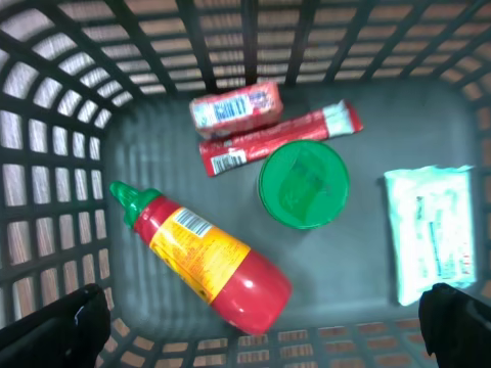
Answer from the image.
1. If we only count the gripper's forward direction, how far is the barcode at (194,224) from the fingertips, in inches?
Looks like 6.3 in.
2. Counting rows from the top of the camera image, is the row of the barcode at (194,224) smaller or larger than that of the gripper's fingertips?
The row number is smaller for the barcode at (194,224).
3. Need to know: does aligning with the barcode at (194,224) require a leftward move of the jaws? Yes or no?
Yes.
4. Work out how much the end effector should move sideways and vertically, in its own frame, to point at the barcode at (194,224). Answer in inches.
The in-plane displacement from the gripper axis to the barcode at (194,224) amounts to 2.4 in to the left and 3.1 in down.
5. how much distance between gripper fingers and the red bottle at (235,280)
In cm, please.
About 16.8 cm straight-line.
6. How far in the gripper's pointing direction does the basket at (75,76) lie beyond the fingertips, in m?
Roughly 0.167 m.
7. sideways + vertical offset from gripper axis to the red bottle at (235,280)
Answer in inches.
It's 1.0 in to the left and 4.2 in down.
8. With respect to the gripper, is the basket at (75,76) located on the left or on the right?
Pretty sure it's left.
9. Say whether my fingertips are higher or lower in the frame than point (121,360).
The fingertips are higher in the frame.
